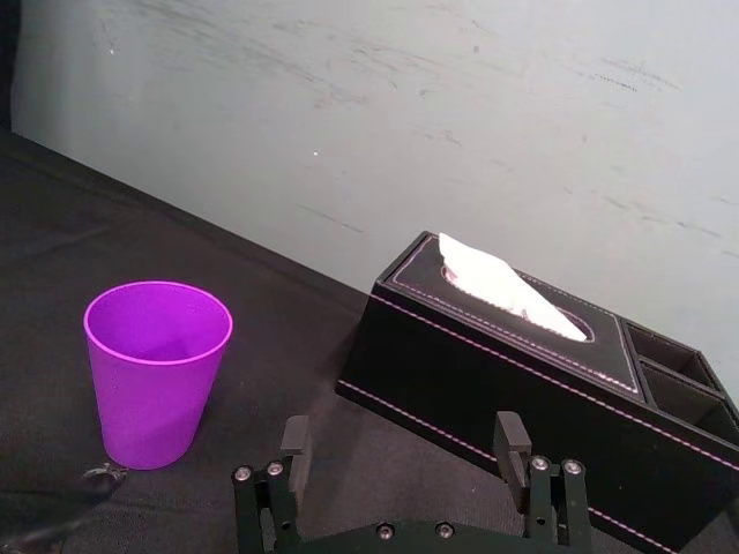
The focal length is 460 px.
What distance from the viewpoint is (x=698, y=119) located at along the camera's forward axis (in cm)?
52.8

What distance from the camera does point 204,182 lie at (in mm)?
783

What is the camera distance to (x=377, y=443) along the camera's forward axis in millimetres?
297

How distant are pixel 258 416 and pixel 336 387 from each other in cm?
6.0

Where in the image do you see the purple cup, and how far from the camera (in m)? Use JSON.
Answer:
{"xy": [158, 371], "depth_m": 0.188}

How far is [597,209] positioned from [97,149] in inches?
33.63

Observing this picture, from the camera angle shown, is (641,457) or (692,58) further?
(692,58)

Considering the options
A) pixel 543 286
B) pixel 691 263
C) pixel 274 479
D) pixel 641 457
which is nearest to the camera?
pixel 274 479

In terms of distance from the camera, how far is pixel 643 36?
51.5 centimetres

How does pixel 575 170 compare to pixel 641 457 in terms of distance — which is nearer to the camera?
pixel 641 457

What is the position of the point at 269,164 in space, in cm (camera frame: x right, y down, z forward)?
(-16.7, -19.3, 72.9)

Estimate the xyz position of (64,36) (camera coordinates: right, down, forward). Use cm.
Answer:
(-53.0, -42.5, 77.1)

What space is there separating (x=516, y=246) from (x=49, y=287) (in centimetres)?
54.5

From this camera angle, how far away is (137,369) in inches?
7.34

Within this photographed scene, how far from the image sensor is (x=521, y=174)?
2.002ft

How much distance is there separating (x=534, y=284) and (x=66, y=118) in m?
0.895

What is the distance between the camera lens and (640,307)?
0.624 metres

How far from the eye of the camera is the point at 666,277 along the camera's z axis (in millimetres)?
599
